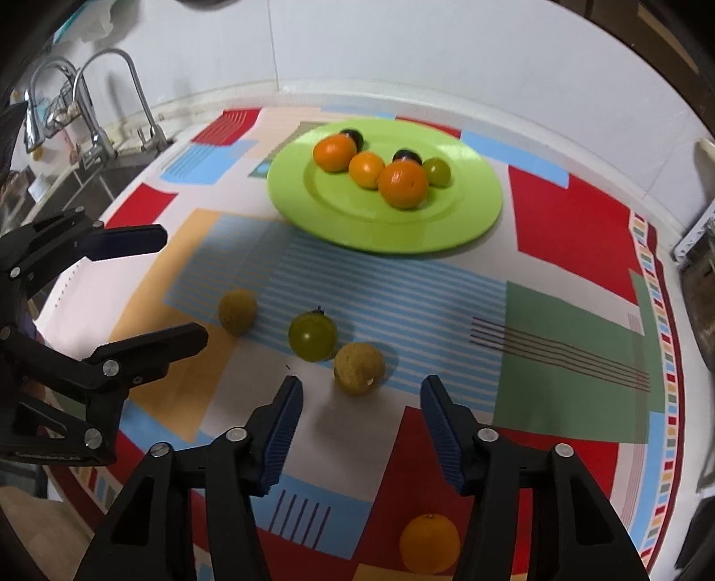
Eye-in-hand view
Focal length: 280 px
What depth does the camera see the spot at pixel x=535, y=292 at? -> 18.7 centimeters
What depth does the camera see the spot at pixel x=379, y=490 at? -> 12.5 centimeters
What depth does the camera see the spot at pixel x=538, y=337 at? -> 16.9 centimeters
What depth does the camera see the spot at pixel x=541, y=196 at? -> 24.8 centimeters
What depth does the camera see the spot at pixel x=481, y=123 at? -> 26.5 centimeters
